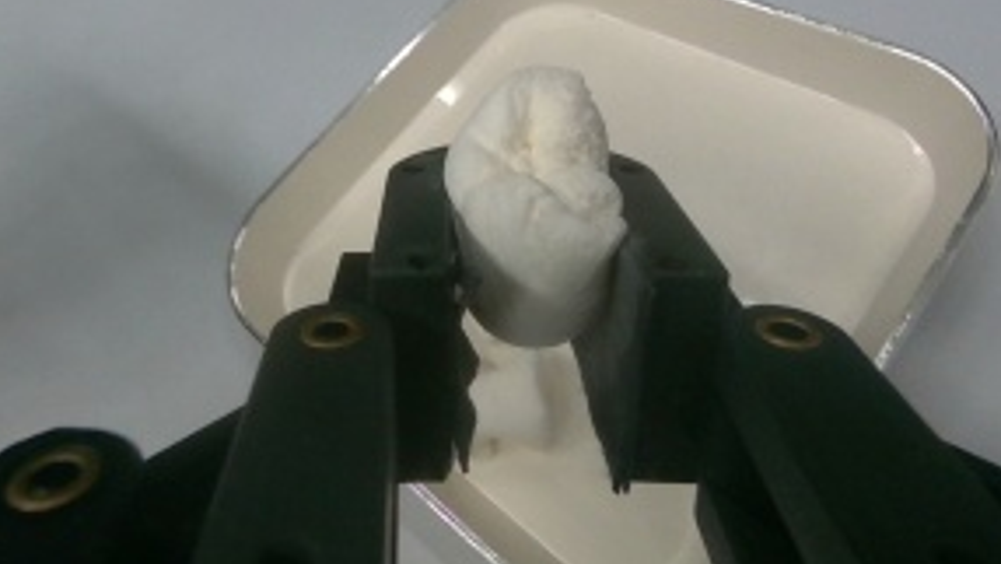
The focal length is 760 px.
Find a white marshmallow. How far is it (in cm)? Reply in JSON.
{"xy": [537, 190], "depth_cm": 9.0}
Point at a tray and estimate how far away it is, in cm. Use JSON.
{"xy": [820, 106], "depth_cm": 19.9}
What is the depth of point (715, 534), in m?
0.07
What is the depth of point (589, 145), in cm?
9.5
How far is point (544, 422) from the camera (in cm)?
17.5
